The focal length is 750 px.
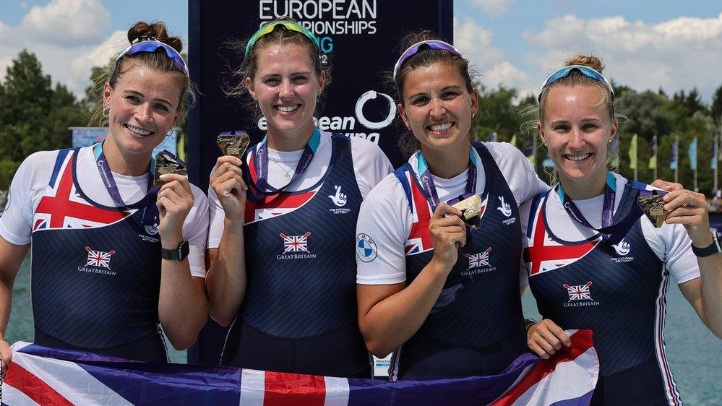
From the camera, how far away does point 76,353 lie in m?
3.16

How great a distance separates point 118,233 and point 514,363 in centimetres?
178

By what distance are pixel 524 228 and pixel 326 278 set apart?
91 centimetres

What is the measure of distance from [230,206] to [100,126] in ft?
3.55

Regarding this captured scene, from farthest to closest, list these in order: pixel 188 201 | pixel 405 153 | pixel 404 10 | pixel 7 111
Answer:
1. pixel 7 111
2. pixel 404 10
3. pixel 405 153
4. pixel 188 201

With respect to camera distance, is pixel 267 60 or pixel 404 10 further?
pixel 404 10

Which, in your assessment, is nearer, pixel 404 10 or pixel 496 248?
pixel 496 248

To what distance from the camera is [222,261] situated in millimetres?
3169

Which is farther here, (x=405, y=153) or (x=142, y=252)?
(x=405, y=153)

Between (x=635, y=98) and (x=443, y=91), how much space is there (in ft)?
224

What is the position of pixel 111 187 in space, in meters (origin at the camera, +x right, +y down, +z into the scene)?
(-1.08, -0.07, 3.24)

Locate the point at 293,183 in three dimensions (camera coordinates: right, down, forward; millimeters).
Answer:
(-301, -88, 3311)

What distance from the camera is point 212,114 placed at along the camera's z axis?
15.9 ft

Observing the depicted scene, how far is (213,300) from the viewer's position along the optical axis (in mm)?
3284

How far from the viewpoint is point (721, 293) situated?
2916 mm

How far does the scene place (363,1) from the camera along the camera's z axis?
478 cm

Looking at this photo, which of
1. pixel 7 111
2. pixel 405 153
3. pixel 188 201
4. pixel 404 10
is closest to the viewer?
pixel 188 201

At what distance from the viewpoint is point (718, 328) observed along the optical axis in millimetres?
3012

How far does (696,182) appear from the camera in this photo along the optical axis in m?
57.4

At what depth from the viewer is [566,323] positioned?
10.3ft

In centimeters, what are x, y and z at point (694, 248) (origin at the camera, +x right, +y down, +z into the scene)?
(130, 18, 291)

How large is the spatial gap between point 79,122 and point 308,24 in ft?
205

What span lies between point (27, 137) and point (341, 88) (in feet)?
198
